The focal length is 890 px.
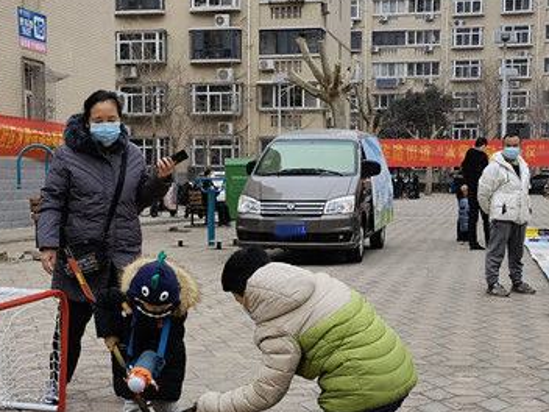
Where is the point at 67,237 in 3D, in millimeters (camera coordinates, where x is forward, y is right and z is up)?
(5030, -1172, -184)

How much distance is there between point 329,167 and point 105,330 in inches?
387

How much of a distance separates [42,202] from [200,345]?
8.79 feet

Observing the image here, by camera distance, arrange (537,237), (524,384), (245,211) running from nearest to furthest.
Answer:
1. (524,384)
2. (245,211)
3. (537,237)

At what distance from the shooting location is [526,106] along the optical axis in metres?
64.5

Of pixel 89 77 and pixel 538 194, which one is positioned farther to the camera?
pixel 538 194

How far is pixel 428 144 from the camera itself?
33.8 m

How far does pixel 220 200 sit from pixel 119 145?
16549 mm

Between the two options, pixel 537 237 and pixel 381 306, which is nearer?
pixel 381 306

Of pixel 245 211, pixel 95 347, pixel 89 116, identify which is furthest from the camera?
pixel 245 211

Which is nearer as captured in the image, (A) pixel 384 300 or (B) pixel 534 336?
(B) pixel 534 336

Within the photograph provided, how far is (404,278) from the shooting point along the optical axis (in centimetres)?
1165

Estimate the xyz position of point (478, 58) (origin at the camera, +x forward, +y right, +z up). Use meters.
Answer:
(67.41, 15.26, 10.98)

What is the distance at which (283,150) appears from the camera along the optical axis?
46.8 feet

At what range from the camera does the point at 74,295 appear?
5118 mm

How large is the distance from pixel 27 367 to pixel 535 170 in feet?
153

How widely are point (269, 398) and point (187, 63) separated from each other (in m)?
45.4

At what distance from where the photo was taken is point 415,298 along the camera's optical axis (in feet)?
32.2

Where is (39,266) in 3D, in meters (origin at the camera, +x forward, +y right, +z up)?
(13.15, -3.49, -0.90)

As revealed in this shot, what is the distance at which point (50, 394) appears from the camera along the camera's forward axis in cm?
538

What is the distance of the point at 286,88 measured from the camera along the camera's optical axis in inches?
1821

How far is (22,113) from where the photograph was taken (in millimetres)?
21690

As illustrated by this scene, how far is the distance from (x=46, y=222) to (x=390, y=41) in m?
66.5
